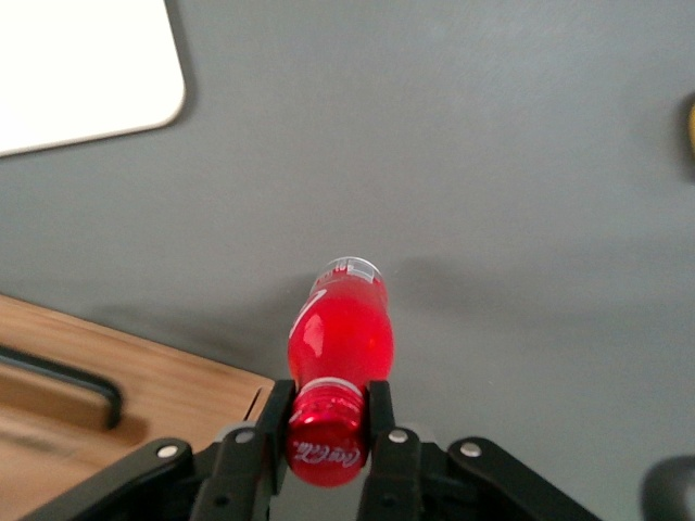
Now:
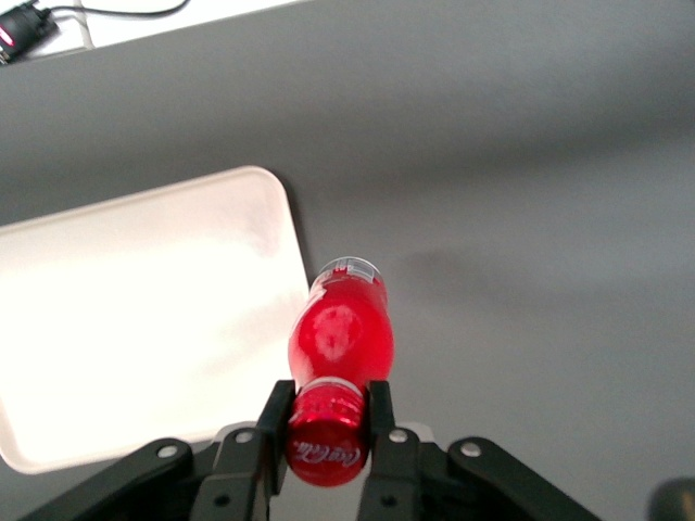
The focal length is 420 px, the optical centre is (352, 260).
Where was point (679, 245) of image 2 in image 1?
out of view
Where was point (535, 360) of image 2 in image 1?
[431, 69]
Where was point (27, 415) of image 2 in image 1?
out of view
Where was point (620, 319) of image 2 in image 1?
[535, 19]
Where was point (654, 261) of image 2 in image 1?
out of view
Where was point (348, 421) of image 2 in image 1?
moved
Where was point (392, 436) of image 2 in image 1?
on the gripper
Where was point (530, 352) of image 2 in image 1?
[425, 57]
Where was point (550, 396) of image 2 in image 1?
[446, 118]
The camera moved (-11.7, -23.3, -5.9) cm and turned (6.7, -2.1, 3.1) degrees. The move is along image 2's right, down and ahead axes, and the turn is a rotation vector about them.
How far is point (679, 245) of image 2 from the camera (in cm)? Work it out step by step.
In image 1: out of view, so can't triangulate
Depth ≈ 41.7 cm
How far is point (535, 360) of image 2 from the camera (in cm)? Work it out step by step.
In image 1: (431, 69)
Lens distortion: small
Corrected for the turn = (431, 69) rotated by (-6.7, 2.1, -3.1) degrees = (434, 120)
Disparity in y = 120 - 360 = -240 px
Pixels from centre = 120 - 260 = -140 px
Depth = (focal length · move down - pixels from centre · move ahead) / disparity = (420 · (-23.3) - (-140) · (-5.9)) / (-240) = (-9786 - 826) / (-240) = -10612 / (-240) = 44.2 cm
